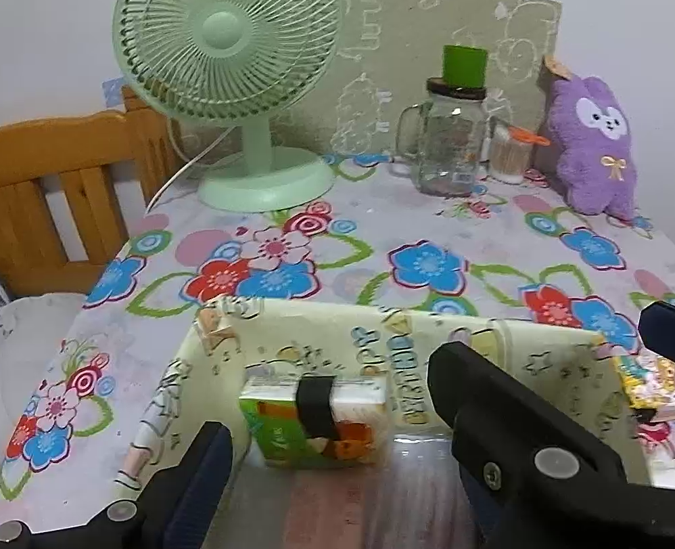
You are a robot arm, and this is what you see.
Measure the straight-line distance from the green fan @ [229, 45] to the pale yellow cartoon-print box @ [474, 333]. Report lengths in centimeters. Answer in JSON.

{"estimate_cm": 30.4}

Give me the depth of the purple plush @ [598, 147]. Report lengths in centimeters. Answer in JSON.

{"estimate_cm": 46.0}

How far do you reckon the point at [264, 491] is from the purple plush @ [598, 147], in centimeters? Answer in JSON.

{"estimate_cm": 55.1}

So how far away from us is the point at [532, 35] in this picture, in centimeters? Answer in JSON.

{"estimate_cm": 48.6}

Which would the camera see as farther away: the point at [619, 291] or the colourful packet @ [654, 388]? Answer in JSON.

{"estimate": "point at [619, 291]"}

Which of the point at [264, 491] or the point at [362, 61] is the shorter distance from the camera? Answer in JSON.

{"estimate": "point at [264, 491]"}

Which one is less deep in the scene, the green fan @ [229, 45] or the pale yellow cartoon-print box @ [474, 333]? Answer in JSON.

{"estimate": "pale yellow cartoon-print box"}

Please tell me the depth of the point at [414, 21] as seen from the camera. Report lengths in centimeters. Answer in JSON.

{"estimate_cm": 49.2}

